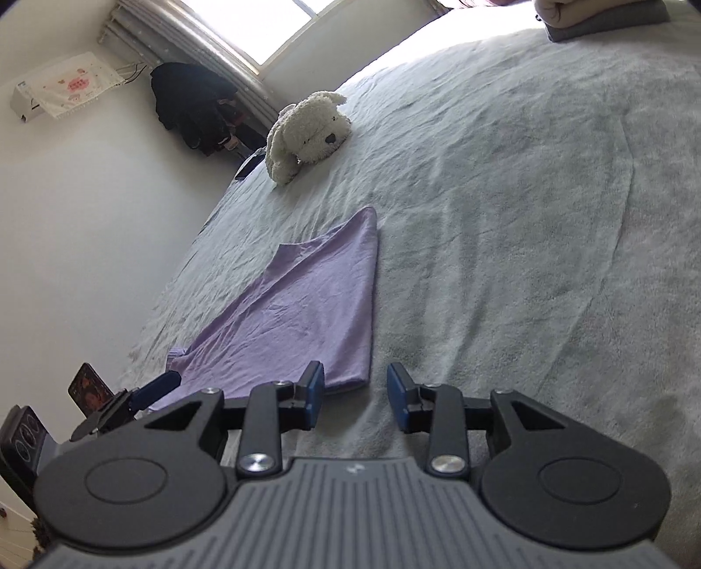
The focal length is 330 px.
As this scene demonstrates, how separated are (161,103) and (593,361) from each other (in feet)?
9.76

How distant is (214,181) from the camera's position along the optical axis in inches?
92.07

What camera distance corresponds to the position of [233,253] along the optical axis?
1.973 feet

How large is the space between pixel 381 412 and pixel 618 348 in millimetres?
114

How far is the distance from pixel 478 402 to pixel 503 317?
0.06 m

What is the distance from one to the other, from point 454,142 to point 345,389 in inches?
9.35

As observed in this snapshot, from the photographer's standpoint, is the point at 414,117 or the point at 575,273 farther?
the point at 414,117

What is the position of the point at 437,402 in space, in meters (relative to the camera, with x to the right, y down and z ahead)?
(0.024, 0.032, 0.086)

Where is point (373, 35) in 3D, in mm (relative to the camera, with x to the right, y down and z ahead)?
(159, -1913, 1887)

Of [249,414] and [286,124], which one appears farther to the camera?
[286,124]

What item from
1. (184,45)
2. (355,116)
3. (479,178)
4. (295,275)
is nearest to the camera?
(479,178)

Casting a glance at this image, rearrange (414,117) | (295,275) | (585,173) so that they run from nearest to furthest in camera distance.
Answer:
(585,173)
(295,275)
(414,117)

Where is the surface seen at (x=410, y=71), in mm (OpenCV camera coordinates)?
(128, -485, 596)

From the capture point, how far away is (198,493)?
4.5 centimetres

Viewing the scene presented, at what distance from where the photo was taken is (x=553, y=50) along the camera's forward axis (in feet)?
0.84

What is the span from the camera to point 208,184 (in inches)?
89.90

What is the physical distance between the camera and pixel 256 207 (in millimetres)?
712

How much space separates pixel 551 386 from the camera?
106 mm

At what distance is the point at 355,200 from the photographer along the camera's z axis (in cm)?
34.0

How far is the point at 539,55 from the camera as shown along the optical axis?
0.882 feet

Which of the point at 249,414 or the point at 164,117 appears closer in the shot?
the point at 249,414

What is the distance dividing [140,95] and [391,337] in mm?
3007

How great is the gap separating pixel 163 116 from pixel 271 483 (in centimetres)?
292.6
